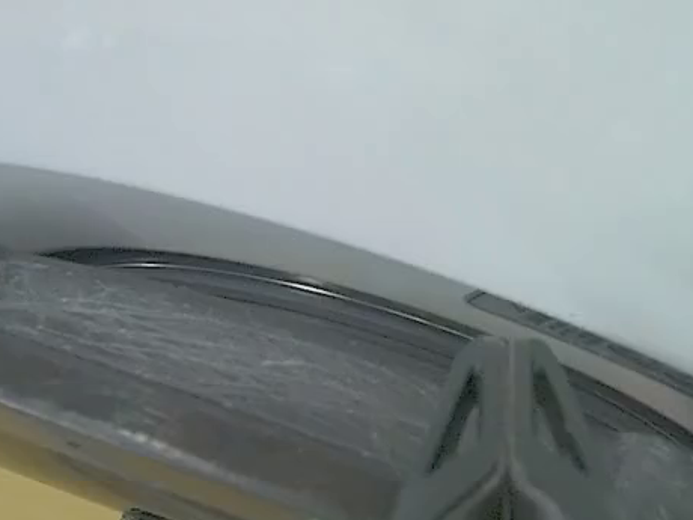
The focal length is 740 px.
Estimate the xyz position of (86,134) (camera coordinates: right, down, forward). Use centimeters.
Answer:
(-4.5, -2.2, 14.5)

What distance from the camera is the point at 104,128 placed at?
0.467ft

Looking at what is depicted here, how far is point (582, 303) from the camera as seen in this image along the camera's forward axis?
0.126 m

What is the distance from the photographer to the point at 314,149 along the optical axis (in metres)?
0.123

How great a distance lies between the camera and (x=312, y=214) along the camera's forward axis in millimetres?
137

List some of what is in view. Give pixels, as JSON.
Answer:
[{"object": "washing machine door", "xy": [213, 383]}]

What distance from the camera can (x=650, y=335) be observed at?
124 mm

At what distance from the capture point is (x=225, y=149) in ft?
0.437

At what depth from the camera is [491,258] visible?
12.6 centimetres

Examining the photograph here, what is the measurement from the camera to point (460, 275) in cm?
13.3
